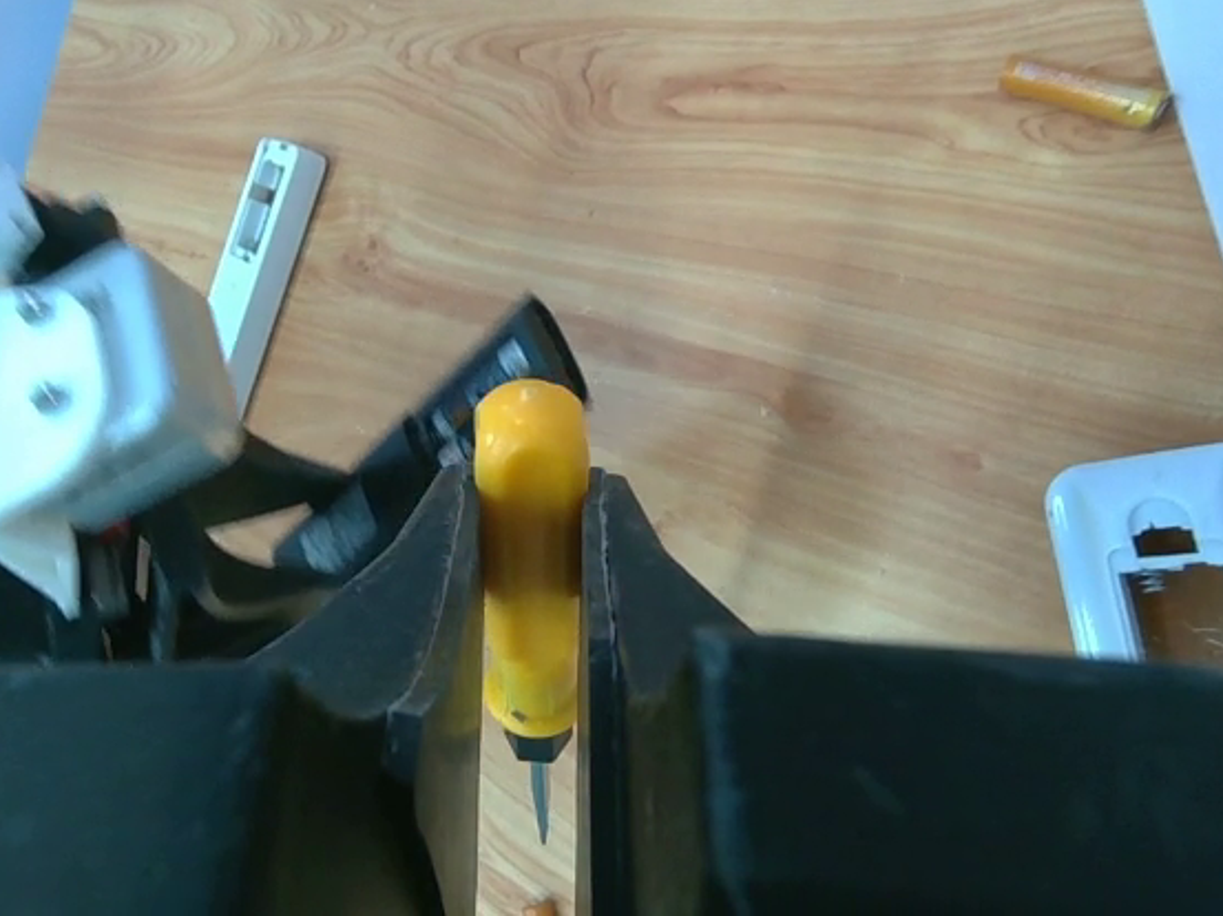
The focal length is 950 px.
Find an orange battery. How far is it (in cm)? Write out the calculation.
Position in the image: (1126, 102)
Edge pixels: (1000, 74), (1164, 112)
Apparent span = √((1164 - 1000)² + (112 - 74)²) = 168 px
Actual span ≈ 4.3 cm
Distance from the camera = focal length · actual span / apparent span = 950 · 4.3 / 168 = 24.3 cm
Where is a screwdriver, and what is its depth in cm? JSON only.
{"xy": [527, 419], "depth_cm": 12.4}
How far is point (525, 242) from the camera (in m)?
0.384
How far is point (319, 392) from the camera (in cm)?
44.9
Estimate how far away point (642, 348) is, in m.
0.341
